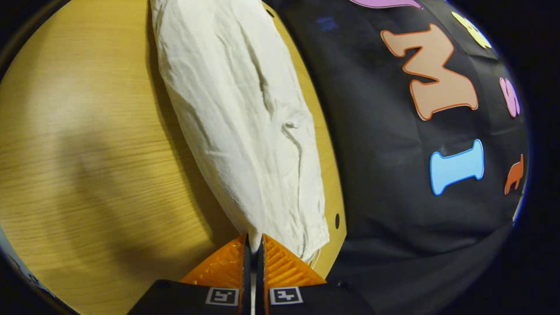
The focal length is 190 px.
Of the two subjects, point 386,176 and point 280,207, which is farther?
point 386,176

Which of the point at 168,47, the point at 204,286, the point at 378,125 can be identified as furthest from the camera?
the point at 378,125

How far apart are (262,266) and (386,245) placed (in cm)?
78.8

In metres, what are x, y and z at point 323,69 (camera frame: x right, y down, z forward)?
(0.177, -0.375, 0.621)

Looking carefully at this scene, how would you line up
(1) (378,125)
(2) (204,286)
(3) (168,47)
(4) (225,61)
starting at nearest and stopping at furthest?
(2) (204,286), (3) (168,47), (4) (225,61), (1) (378,125)

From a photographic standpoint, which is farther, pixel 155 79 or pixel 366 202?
pixel 366 202

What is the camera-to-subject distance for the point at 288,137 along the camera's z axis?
12.92 inches

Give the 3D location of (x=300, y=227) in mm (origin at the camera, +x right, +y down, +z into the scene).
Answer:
(36, 125, 276)

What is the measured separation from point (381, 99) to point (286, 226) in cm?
57.6

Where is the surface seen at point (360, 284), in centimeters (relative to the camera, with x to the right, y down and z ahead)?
(39.4, 63.6, 59.8)

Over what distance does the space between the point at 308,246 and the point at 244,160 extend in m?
0.227

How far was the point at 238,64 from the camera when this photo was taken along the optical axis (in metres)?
0.222

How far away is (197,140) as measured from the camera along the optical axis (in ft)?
0.411

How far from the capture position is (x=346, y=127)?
0.637 m

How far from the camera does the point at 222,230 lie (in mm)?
148

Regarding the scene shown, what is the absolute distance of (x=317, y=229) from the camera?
33.5 centimetres

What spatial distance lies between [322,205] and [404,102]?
49.5 centimetres

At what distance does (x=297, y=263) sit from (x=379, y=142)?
608 millimetres

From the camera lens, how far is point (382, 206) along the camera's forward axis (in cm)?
61.1

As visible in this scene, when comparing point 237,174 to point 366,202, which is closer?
point 237,174

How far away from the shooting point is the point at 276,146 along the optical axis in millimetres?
270

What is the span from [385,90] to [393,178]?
0.347 m

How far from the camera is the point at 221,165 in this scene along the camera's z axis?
13.0 centimetres
